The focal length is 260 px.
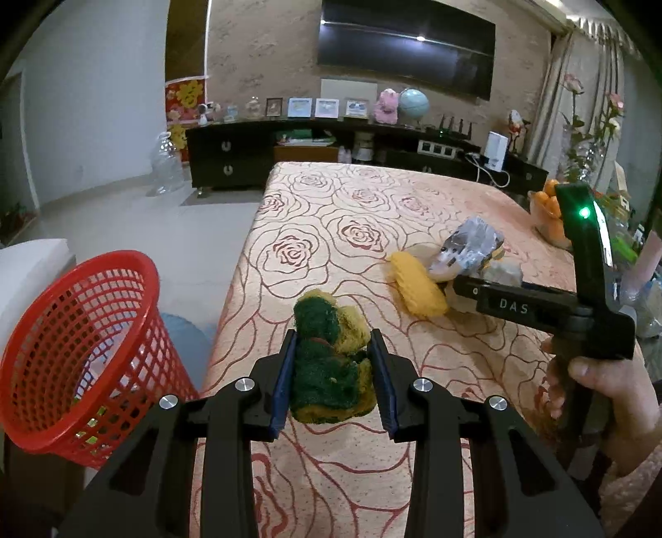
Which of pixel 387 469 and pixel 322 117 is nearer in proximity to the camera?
pixel 387 469

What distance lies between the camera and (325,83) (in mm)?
1323

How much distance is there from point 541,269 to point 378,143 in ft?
4.089

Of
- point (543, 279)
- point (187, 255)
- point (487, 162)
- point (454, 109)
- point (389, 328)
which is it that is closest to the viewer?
point (389, 328)

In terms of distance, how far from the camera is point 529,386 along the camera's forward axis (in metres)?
0.169

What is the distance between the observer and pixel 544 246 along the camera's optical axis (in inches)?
15.46

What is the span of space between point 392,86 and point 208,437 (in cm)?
188.9

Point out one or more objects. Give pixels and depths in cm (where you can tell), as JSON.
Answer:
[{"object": "dark television", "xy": [406, 43]}, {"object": "black sideboard", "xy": [248, 155], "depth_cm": 123.4}, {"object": "rose-patterned bench", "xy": [352, 231], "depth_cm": 34.9}]

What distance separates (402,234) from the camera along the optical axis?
0.355m

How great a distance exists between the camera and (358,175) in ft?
1.814

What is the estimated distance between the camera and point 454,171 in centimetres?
126.9

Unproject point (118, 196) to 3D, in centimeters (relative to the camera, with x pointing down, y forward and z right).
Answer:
(-63.8, 145.9, -172.4)

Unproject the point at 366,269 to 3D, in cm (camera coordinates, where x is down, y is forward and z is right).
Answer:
(-0.7, 28.5, 4.0)

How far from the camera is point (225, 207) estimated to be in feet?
4.155

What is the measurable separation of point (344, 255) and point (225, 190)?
1.416m

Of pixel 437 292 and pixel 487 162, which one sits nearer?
pixel 437 292

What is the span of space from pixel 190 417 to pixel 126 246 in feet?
4.361

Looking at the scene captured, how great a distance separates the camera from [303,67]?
124.9 cm
